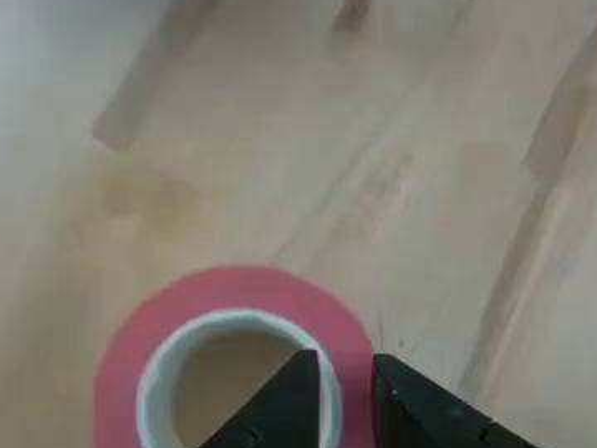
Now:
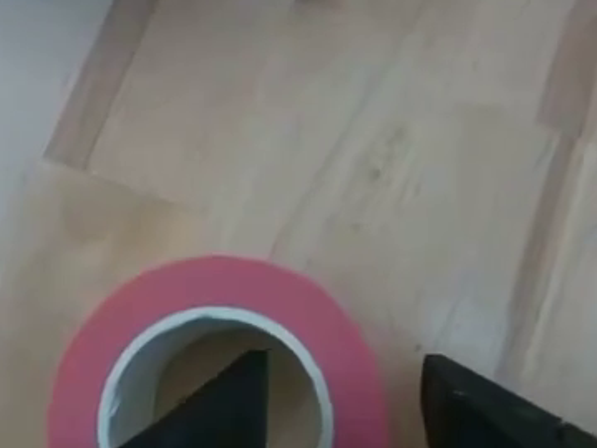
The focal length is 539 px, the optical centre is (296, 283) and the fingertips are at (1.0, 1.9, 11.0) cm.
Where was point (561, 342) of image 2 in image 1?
[522, 353]
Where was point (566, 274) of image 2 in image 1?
[532, 297]
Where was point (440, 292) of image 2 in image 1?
[423, 302]
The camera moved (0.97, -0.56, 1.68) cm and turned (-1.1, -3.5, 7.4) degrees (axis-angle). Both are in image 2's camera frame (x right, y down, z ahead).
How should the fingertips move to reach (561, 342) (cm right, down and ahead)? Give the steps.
Same point in image 1: (522, 353)
Lens distortion: small
Without the rotation = (522, 353) rotated by (1.1, 3.5, -7.4) degrees = (568, 312)
Parallax in y = 312 - 342 = -30 px
Pixels from centre = 312 - 283 = 29 px
Depth = (focal length × move down - pixels from centre × move ahead) / parallax = (539 × (-0.56) - 29 × 1.68) / (-30) = (-301.84 - 48.72) / (-30) = -350.56 / (-30) = 11.7 cm
Right of the camera = (x - centre x) × depth / focal length = (561 - 296) × 11.7 / 539 = 5.8 cm
Down from the camera = (y - centre y) × depth / focal length = (342 - 283) × 11.7 / 539 = 1.3 cm
From the fingertips = (right, down, depth) - fingertips = (5.8, 1.3, 11.7) - (1.0, 1.9, 11.0) = (4.8, -0.6, 0.7) cm
Between the fingers? maybe
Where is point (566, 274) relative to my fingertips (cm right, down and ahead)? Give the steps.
Same point in image 1: (532, 297)
Lens distortion: small
Without the rotation = (532, 297) rotated by (1.1, 3.5, -7.4) degrees = (571, 253)
Parallax in y = 253 - 274 = -21 px
Pixels from centre = 253 - 283 = -30 px
Depth = (focal length × move down - pixels from centre × move ahead) / parallax = (539 × (-0.56) - (-30) × 1.68) / (-21) = (-301.84 - (-50.4)) / (-21) = -251.44 / (-21) = 12.0 cm
Right of the camera = (x - centre x) × depth / focal length = (566 - 296) × 12.0 / 539 = 6.0 cm
Down from the camera = (y - centre y) × depth / focal length = (274 - 283) × 12.0 / 539 = -0.2 cm
From the fingertips = (right, down, depth) - fingertips = (6.0, -0.2, 12.0) - (1.0, 1.9, 11.0) = (5.0, -2.1, 1.0) cm
Between the fingers? no
